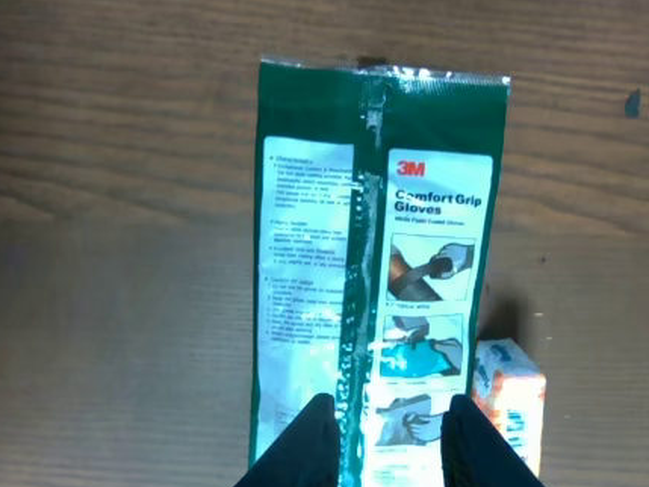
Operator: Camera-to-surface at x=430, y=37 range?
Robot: 271 mm
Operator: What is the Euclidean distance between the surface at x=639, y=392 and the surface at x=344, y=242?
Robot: 223 mm
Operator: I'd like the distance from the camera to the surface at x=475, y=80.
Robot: 272 mm
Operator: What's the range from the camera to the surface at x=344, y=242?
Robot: 283 mm
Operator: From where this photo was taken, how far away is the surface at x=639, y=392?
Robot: 303 mm
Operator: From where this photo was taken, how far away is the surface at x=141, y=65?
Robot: 283 mm
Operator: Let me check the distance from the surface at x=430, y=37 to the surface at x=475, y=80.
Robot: 35 mm
